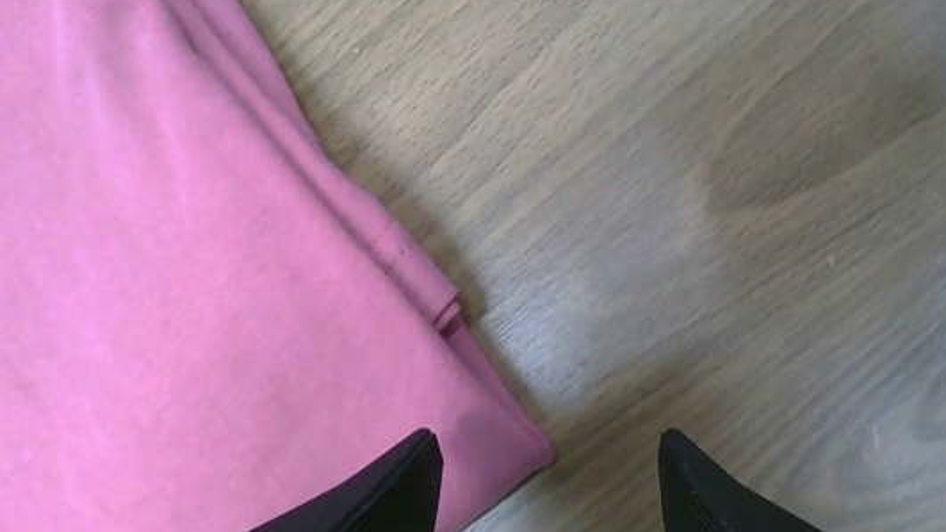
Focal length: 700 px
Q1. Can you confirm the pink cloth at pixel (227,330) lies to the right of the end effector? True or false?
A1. false

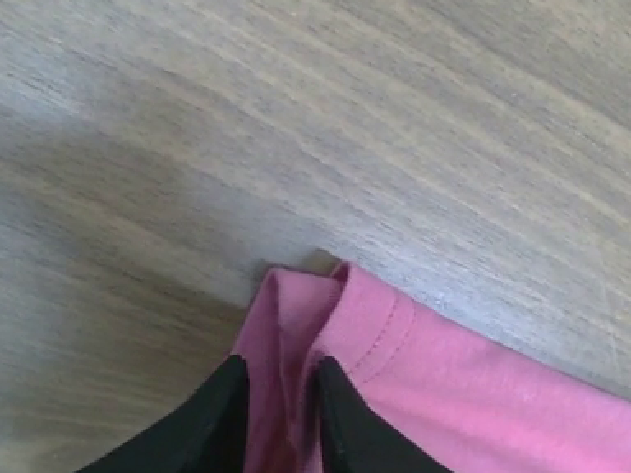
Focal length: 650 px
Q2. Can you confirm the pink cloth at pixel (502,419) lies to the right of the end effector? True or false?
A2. true

